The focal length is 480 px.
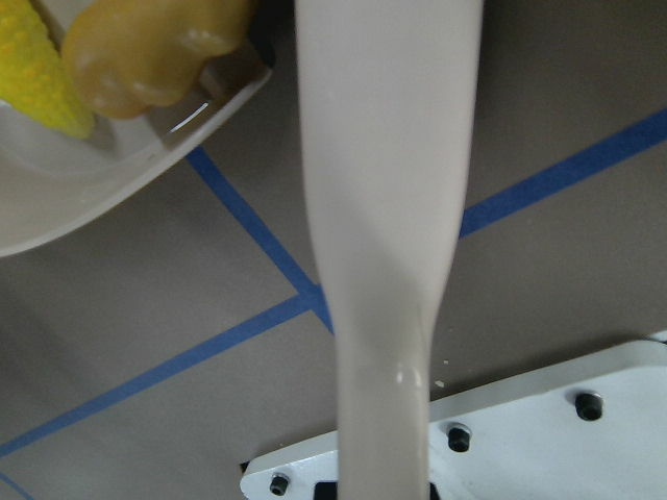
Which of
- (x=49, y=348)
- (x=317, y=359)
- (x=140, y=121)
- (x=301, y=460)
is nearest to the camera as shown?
(x=140, y=121)

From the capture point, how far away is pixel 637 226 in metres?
0.172

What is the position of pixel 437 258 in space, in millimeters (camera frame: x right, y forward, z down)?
(28, 134, 3)

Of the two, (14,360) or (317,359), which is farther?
(14,360)

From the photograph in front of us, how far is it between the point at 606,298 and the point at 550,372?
0.041 m

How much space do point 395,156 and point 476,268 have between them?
0.088m

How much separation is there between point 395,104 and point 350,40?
0.020 meters

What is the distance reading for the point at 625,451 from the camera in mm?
208

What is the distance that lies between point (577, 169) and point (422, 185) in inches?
2.85

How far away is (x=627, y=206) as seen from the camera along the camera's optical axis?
6.68 inches

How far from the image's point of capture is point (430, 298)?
13.3 centimetres

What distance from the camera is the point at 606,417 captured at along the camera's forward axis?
0.201 meters

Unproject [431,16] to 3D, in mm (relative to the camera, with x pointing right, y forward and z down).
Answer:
(26, 126, -61)

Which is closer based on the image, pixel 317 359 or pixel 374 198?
pixel 374 198

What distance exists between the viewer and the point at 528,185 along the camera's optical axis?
175 mm

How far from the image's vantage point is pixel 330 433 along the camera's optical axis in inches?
10.78

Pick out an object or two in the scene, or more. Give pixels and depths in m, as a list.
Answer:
- brush handle (386, 208): 0.127 m

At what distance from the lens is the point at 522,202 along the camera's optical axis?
179mm
